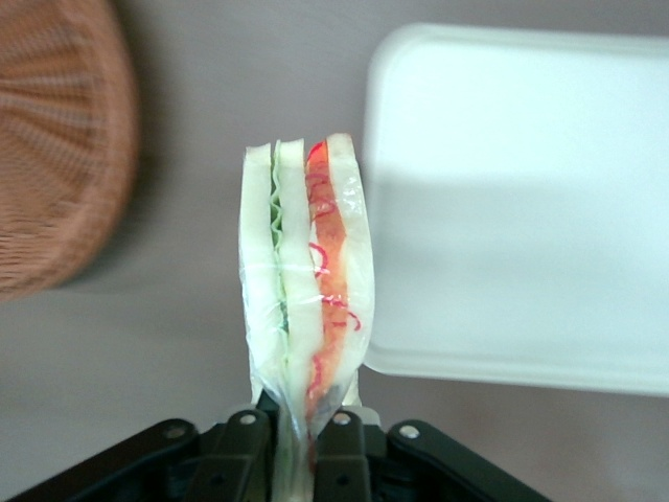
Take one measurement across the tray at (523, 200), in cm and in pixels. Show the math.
Real size ≈ 28.0 cm
Edge pixels: (515, 30), (515, 383)
Apparent size = 383 − 30 = 353 px
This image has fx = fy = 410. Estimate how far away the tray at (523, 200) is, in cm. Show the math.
Depth = focal length × real size ÷ apparent size = 410 × 28.0 ÷ 353 = 32.5 cm
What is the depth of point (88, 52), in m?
0.23
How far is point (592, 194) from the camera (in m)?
0.30
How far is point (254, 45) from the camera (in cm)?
27.1
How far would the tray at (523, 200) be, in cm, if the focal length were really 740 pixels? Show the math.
Depth = focal length × real size ÷ apparent size = 740 × 28.0 ÷ 353 = 58.7 cm
